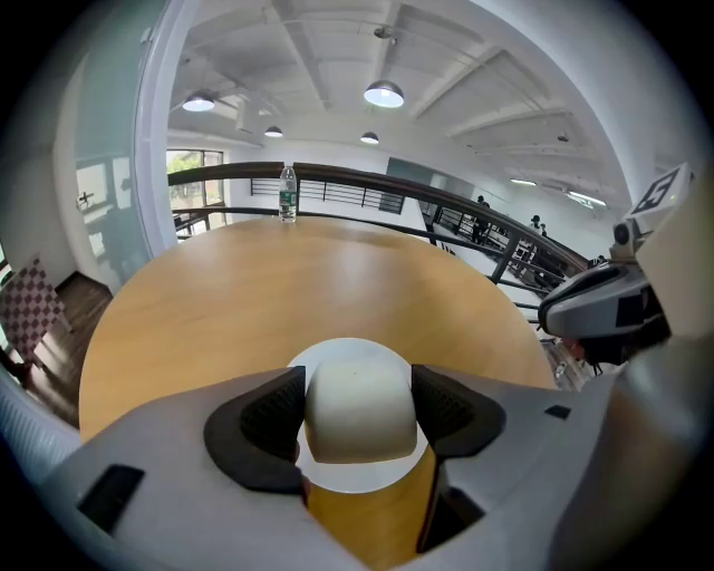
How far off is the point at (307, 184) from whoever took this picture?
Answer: It's about 17.7 ft away.
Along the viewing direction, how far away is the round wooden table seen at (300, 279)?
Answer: Roughly 1.0 ft from the viewpoint.
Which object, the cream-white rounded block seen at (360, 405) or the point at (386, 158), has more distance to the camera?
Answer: Looks like the point at (386, 158).
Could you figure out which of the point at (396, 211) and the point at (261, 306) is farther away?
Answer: The farther one is the point at (396, 211).
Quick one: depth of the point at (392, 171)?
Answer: Roughly 17.2 ft.
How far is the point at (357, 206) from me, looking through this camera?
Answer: It's about 19.8 ft away.
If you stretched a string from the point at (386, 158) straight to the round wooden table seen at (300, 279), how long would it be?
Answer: About 21.2 ft.
